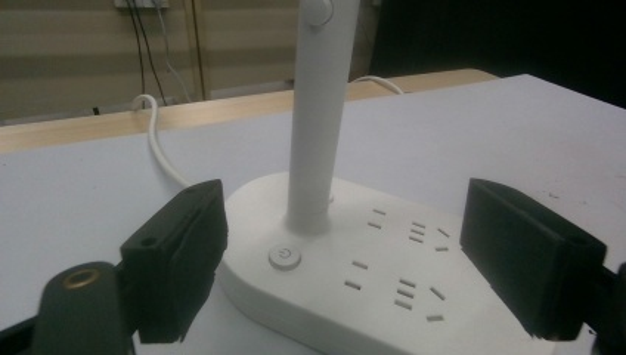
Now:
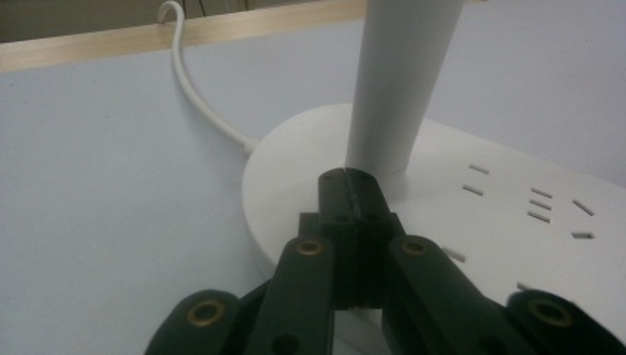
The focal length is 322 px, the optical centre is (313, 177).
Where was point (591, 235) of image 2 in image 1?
[446, 249]
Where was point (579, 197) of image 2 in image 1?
[442, 226]
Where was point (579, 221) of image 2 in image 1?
[440, 240]
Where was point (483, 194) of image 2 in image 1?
[381, 227]
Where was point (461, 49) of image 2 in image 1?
[376, 130]
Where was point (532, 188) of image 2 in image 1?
[413, 222]
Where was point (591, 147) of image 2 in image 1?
[464, 197]
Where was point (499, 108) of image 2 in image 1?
[403, 172]
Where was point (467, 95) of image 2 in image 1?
[380, 163]
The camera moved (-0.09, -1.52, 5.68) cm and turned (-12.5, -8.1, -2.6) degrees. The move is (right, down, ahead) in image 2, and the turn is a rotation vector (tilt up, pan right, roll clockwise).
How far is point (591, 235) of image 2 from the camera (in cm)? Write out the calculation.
In image 1: (446, 249)
Lens distortion: small
Without the rotation = (446, 249) rotated by (12.5, 8.1, 2.6) degrees = (496, 187)
Disparity in x = 496 - 591 = -95 px
Pixels from centre = 496 - 313 = 183 px
Depth = (focal length · move right - pixels from centre · move ahead) / disparity = (322 · (-0.09) - 183 · 5.68) / (-95) = (-28.98 - 1039.44) / (-95) = -1068.42 / (-95) = 11.2 cm
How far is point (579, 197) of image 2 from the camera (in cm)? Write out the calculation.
In image 1: (442, 226)
Lens distortion: small
Without the rotation = (442, 226) rotated by (12.5, 8.1, 2.6) degrees = (496, 163)
Disparity in x = 496 - 579 = -83 px
Pixels from centre = 496 - 313 = 183 px
Depth = (focal length · move right - pixels from centre · move ahead) / disparity = (322 · (-0.09) - 183 · 5.68) / (-83) = (-28.98 - 1039.44) / (-83) = -1068.42 / (-83) = 12.9 cm
